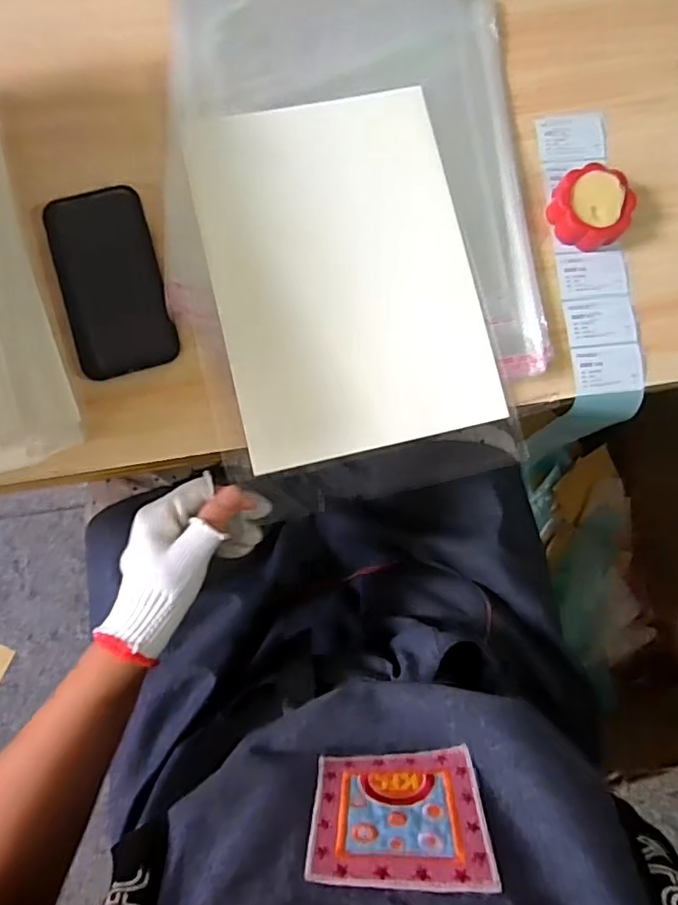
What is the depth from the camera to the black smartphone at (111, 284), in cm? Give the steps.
Edges: (88, 192), (134, 372)
Actual size across the view ≈ 14.7 cm
Apparent size = √((134 − 88)² + (372 − 192)²) = 186 px
Focal length ≈ 580 px
Distance from the camera = focal length × actual size ÷ apparent size = 580 × 14.7 ÷ 186 = 45.8 cm
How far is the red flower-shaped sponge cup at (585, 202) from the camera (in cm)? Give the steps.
Edges: (546, 206), (636, 206)
Actual size across the view ≈ 7.5 cm
Apparent size = 636 − 546 = 90 px
Distance from the camera = focal length × actual size ÷ apparent size = 580 × 7.5 ÷ 90 = 48.3 cm
